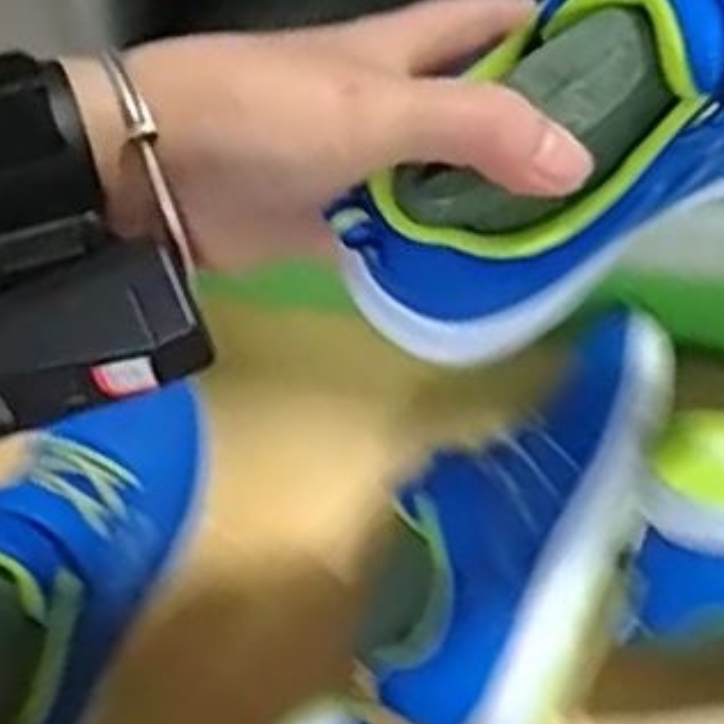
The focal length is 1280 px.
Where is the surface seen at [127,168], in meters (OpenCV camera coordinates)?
(-0.059, -0.049, 0.325)

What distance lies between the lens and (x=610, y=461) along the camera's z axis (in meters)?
0.546

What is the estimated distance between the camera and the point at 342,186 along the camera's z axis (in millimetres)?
336

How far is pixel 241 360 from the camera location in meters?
0.665

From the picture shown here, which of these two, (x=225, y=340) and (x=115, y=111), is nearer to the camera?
(x=115, y=111)

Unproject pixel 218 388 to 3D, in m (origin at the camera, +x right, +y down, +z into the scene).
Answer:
(-0.074, 0.014, 0.665)

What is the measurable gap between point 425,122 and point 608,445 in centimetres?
26.5

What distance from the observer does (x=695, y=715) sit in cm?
57.4

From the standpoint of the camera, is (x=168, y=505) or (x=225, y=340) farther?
(x=225, y=340)

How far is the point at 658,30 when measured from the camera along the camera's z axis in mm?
329

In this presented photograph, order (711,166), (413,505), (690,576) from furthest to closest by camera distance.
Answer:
(413,505)
(690,576)
(711,166)

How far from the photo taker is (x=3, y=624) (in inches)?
20.21

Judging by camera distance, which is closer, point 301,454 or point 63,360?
point 63,360

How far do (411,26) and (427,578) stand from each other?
270 millimetres

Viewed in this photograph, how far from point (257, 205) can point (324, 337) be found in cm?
32.1

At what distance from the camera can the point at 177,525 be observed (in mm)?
603

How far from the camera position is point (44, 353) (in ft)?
1.034

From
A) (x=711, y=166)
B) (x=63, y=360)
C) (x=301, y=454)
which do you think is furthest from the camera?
(x=301, y=454)

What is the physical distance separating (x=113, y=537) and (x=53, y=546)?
36mm

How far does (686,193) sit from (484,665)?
237 millimetres

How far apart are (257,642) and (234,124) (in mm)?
344

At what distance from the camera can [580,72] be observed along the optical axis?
0.333 metres

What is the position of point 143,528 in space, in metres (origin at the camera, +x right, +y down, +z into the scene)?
(-0.098, 0.075, 0.579)
